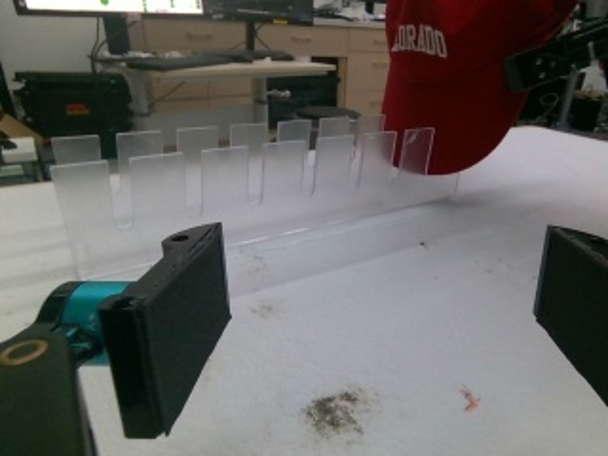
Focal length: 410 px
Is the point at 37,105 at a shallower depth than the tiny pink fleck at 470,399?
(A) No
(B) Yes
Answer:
A
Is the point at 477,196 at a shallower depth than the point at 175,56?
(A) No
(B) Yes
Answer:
B
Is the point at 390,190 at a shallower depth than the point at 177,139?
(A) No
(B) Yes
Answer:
A
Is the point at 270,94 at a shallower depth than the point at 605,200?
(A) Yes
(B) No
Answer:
B
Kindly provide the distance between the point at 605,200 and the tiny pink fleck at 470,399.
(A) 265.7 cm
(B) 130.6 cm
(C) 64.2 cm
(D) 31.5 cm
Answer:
D
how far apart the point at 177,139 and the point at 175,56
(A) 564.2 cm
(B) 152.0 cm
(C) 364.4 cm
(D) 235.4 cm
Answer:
B
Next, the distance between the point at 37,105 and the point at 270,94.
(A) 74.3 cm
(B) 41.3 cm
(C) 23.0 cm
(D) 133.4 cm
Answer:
D
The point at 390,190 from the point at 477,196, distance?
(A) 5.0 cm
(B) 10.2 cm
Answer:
B
